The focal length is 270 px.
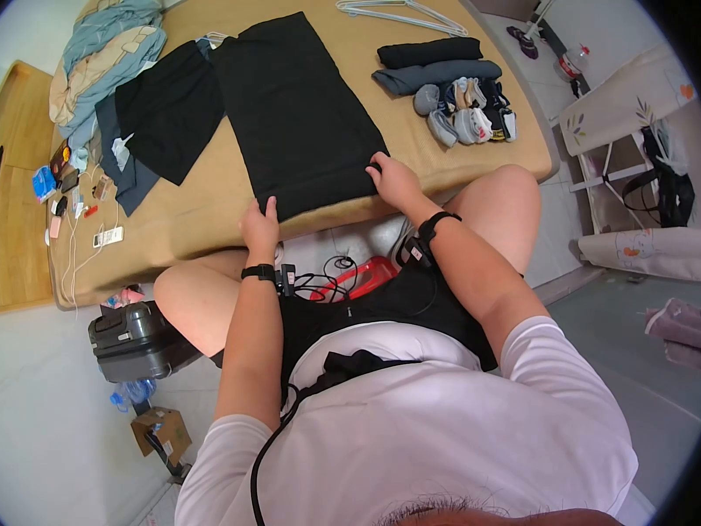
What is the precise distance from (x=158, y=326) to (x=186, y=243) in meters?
0.23

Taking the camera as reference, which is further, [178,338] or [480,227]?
[178,338]

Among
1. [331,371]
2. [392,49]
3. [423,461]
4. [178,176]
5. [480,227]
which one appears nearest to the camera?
[423,461]

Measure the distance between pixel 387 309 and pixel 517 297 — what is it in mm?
241

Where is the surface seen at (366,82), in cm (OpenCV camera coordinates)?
(5.1, -45.1, 56.4)

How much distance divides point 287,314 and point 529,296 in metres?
0.42

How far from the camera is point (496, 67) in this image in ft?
1.73

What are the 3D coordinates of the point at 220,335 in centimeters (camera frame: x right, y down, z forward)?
(-25.2, 14.2, 46.8)

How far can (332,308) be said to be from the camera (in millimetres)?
533

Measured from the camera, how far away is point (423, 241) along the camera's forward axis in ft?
1.57

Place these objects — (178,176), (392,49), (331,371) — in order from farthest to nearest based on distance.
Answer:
(178,176) > (392,49) > (331,371)

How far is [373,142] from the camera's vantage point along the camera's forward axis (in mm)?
580

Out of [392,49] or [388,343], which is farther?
[392,49]

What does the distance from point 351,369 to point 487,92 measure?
0.73 m

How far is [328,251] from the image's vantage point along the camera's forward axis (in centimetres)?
100.5

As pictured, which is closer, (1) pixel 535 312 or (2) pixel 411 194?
(1) pixel 535 312

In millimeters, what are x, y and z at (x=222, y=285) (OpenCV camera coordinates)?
(-253, 44, 489)

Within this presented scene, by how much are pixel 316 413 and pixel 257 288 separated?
10.30 inches

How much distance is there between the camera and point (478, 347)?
0.43 metres

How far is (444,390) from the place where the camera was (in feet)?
0.89

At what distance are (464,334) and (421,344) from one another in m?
0.10

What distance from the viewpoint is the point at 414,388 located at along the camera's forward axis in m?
0.29

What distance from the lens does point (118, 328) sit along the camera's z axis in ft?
1.60
